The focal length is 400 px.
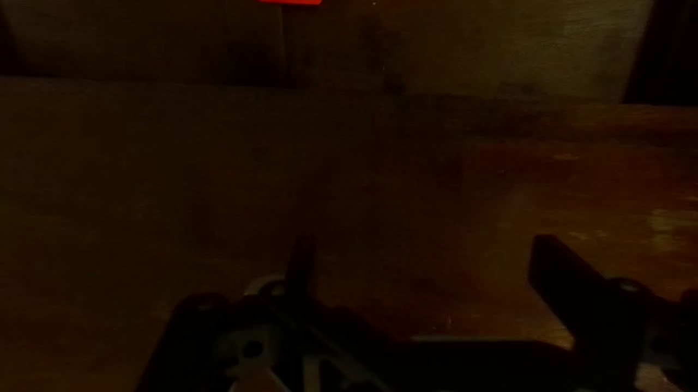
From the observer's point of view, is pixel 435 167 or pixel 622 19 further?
pixel 622 19

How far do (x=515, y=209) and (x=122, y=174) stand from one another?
33.6 centimetres

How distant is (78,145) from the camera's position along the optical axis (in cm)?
37.4

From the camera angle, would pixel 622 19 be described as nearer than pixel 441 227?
No

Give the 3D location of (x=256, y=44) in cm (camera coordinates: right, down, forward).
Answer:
(-11.1, -18.0, 47.1)

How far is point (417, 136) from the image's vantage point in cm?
32.2

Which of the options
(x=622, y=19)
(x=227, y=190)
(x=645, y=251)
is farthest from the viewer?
(x=622, y=19)

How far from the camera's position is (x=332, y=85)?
1.587 feet

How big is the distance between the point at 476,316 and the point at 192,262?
0.229m

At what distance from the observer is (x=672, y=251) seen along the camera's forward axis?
0.275 m

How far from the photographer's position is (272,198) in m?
0.332

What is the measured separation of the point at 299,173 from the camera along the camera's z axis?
332 millimetres

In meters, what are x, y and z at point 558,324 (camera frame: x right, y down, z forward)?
(0.146, 0.089, 0.281)

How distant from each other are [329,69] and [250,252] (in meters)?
0.253

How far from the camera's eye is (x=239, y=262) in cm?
32.7

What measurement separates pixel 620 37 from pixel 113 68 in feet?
1.941

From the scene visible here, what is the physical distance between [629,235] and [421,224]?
14.4 cm

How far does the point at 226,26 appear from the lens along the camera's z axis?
1.525ft

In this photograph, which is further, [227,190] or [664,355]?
[227,190]

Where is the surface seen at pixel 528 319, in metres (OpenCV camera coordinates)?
(0.125, 0.086, 0.282)

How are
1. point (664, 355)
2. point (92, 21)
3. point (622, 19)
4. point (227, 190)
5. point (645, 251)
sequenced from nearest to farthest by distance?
point (664, 355) → point (645, 251) → point (227, 190) → point (622, 19) → point (92, 21)

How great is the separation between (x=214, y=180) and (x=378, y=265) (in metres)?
0.159

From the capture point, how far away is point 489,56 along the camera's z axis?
440 millimetres
